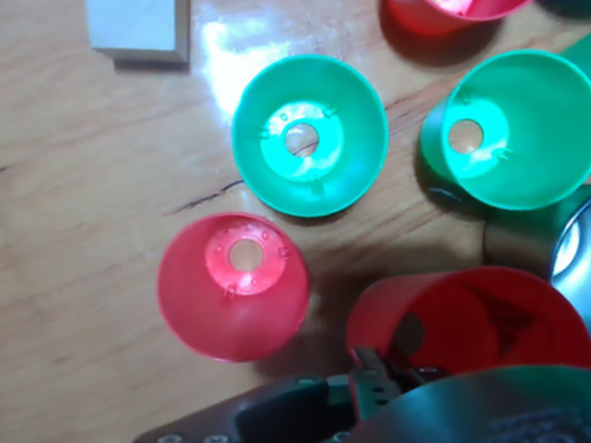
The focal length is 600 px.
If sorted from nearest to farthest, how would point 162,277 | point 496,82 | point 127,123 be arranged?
point 162,277 < point 496,82 < point 127,123

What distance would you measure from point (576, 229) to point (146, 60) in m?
0.29

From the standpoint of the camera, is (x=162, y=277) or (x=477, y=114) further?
(x=477, y=114)

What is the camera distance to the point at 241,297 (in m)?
0.39

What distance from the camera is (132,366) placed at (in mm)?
397

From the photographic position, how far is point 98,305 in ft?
1.28

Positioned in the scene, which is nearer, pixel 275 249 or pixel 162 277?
pixel 162 277

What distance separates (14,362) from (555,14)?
1.339 ft

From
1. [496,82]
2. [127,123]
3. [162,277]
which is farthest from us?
[127,123]

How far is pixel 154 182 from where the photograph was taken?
0.38 meters

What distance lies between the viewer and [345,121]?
0.37 m

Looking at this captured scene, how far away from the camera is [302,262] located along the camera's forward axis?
331mm

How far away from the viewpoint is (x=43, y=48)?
1.213 feet

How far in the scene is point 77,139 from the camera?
378mm

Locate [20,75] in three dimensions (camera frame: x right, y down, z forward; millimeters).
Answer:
(-170, -90, 371)

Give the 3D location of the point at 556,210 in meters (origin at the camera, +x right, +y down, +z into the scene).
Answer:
(0.122, -0.005, 0.290)

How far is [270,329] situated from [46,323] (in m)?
0.16

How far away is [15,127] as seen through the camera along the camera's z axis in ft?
1.23

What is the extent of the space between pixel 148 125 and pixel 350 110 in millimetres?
128

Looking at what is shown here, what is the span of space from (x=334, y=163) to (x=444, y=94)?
8.0cm

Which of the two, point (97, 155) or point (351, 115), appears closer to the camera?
point (351, 115)

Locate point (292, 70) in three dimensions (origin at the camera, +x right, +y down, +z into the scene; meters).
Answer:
(-0.001, -0.077, 0.307)

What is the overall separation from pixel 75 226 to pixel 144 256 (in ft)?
0.15
